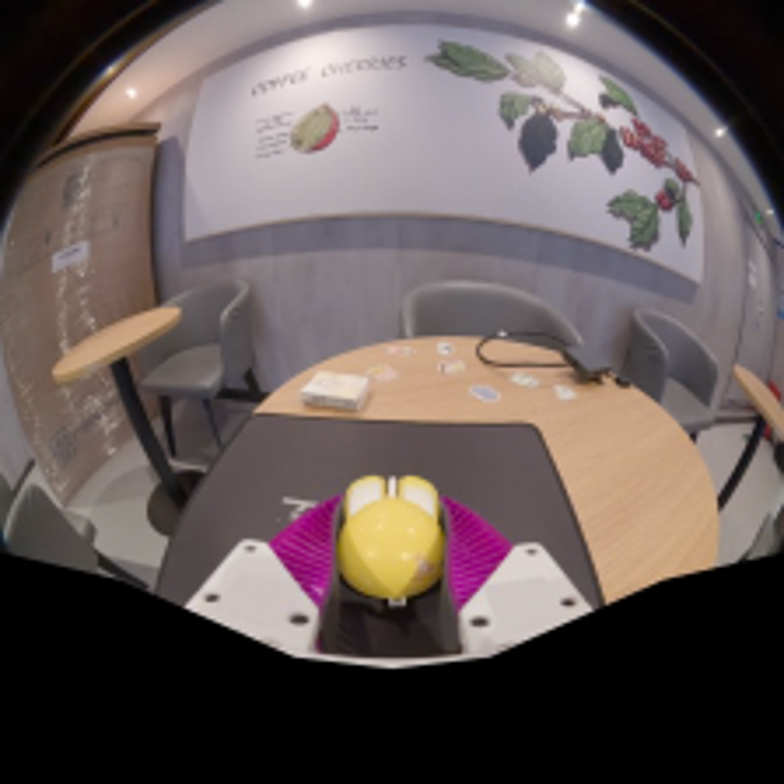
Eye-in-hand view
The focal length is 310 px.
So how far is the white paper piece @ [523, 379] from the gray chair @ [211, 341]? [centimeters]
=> 170.4 cm
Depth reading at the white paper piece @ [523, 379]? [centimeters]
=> 38.7 cm
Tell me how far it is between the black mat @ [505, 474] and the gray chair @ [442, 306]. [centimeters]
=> 92.3 cm
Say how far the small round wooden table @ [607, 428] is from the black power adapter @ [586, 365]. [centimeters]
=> 11.0 cm
